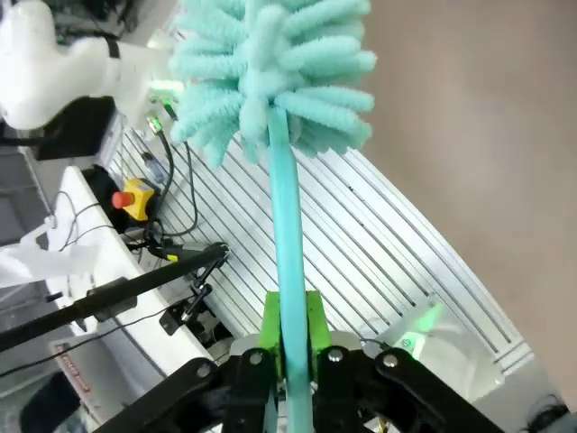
The point at (446, 253) is at a depth of 0.486 m.
In this photo, of the point at (550, 241) and the point at (143, 328), the more distant one is the point at (143, 328).
The distance between the camera and the point at (293, 123) comes out to 0.106 m.
